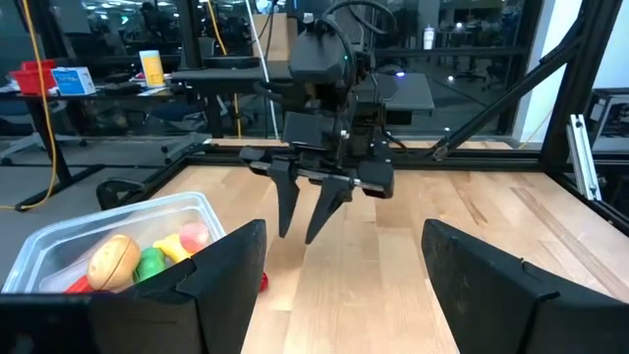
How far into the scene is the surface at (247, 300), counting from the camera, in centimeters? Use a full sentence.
From where the picture was taken, the surface at (247, 300) is about 8.8 cm away.
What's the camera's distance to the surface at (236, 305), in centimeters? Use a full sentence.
Relative to the camera, the surface at (236, 305) sits at a depth of 7.9 cm.
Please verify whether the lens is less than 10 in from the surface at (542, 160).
nope
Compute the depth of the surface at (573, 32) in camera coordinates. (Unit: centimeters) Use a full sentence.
From the lens, the surface at (573, 32) is about 50.8 cm away.
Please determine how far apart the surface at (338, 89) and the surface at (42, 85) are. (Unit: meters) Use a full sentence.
The surface at (338, 89) and the surface at (42, 85) are 2.200 m apart.
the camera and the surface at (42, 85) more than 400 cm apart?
nope
